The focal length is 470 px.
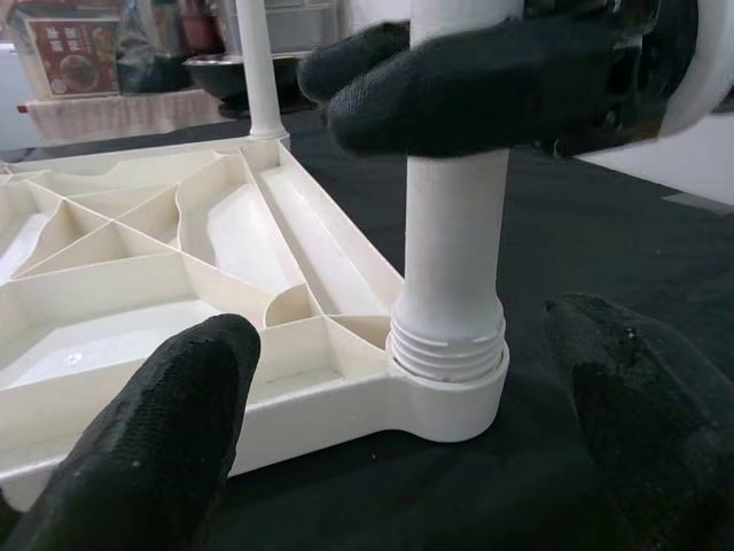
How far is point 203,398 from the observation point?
0.238 ft

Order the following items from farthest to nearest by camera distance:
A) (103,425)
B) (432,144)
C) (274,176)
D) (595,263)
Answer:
(274,176)
(595,263)
(432,144)
(103,425)

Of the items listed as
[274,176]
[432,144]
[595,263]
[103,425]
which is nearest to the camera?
[103,425]

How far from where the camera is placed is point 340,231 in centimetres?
35.2

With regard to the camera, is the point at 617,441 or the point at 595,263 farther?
the point at 595,263

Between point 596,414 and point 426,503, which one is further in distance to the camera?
point 426,503

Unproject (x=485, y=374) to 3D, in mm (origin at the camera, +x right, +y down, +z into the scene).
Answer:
(47, 40, 190)

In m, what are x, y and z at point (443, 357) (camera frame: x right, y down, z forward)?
(0.029, 0.032, 0.184)

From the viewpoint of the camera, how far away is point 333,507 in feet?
0.561

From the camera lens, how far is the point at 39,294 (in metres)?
0.286

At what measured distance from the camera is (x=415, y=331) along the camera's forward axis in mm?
186

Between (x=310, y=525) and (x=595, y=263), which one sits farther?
(x=595, y=263)

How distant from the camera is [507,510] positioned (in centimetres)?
17.1

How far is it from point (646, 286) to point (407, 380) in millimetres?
209

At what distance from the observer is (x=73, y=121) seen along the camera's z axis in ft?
3.799

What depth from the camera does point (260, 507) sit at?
17.3 centimetres

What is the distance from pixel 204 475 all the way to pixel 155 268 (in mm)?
265

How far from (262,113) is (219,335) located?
0.537m

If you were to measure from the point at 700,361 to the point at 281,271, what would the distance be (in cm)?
27.2

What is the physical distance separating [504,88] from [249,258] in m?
0.272

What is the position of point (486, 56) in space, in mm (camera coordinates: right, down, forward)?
(25, -46, 97)

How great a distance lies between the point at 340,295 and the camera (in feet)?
0.979
